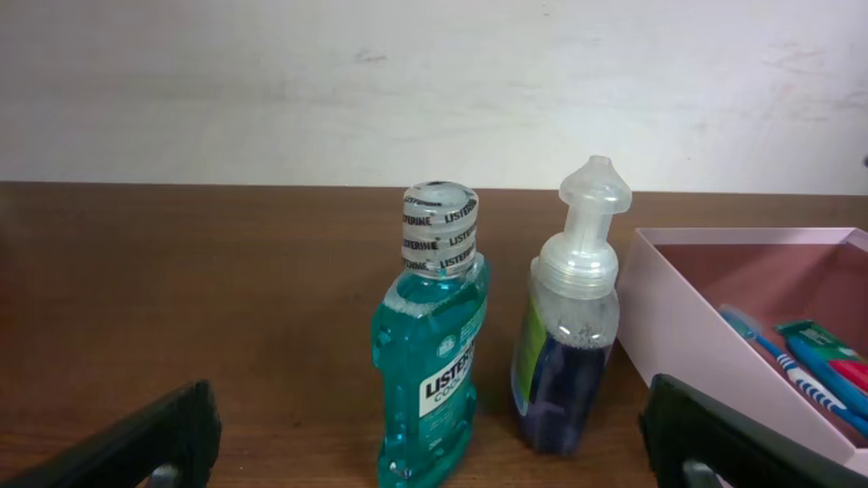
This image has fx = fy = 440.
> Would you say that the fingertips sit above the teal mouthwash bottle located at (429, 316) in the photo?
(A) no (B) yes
A
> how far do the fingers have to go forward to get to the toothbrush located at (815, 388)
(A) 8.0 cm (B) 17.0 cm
B
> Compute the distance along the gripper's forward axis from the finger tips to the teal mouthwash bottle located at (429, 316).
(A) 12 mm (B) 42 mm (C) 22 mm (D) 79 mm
D
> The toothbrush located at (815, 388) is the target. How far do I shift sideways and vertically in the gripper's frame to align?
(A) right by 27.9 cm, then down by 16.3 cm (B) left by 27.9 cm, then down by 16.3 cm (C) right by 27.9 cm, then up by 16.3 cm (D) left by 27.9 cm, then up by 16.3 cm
A
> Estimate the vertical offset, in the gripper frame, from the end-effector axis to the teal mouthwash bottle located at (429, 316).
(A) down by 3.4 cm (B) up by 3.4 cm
A
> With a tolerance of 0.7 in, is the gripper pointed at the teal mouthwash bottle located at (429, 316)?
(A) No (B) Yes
A
